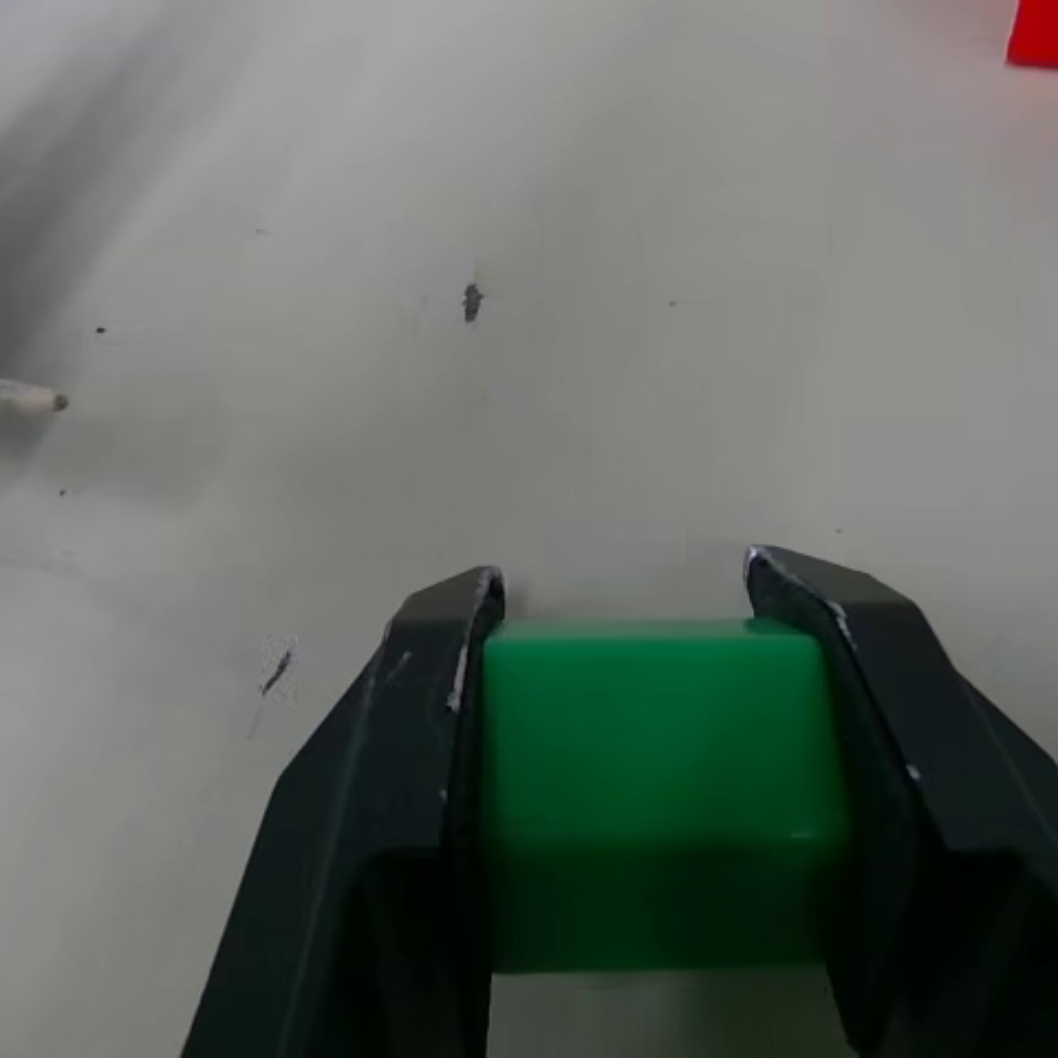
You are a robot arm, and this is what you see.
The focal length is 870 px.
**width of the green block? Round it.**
3 cm

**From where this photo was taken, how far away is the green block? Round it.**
7 cm

